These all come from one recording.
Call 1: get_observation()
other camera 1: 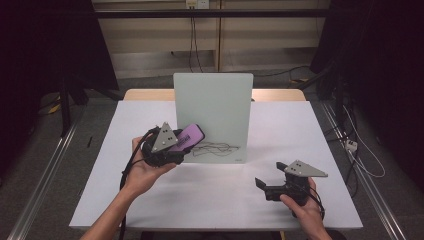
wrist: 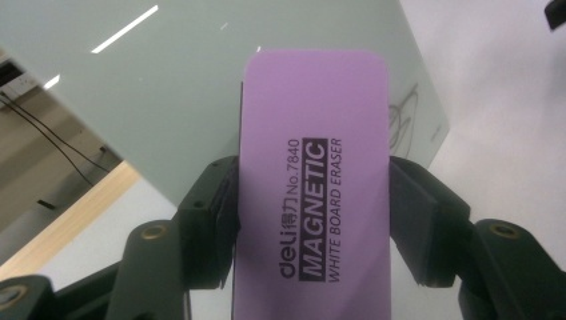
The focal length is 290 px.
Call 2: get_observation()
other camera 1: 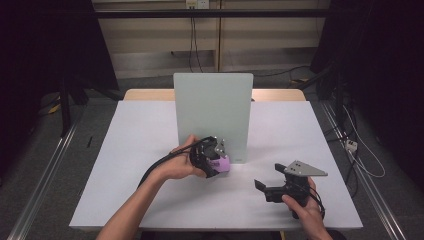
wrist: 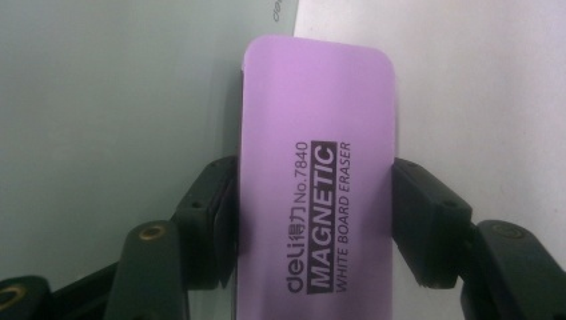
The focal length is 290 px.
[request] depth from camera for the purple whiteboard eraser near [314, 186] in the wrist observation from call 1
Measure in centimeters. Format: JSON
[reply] {"answer_cm": 8.4}
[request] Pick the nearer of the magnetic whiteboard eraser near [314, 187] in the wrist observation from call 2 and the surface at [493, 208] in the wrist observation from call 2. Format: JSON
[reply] {"answer": "magnetic whiteboard eraser near [314, 187] in the wrist observation from call 2"}
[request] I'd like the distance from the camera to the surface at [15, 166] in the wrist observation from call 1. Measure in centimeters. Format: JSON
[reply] {"answer_cm": 103.8}
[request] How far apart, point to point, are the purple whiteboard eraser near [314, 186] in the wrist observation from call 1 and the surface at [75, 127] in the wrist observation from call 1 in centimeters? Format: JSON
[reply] {"answer_cm": 135.1}
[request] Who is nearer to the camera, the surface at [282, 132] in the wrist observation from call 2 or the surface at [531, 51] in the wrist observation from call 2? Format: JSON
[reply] {"answer": "surface at [282, 132] in the wrist observation from call 2"}
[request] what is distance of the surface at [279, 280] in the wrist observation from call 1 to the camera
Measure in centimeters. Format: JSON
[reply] {"answer_cm": 8.2}
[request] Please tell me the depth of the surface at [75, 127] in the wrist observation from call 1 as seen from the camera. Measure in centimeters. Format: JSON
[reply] {"answer_cm": 113.9}
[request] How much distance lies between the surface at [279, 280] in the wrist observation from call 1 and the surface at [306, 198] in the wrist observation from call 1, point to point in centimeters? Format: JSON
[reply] {"answer_cm": 2.4}
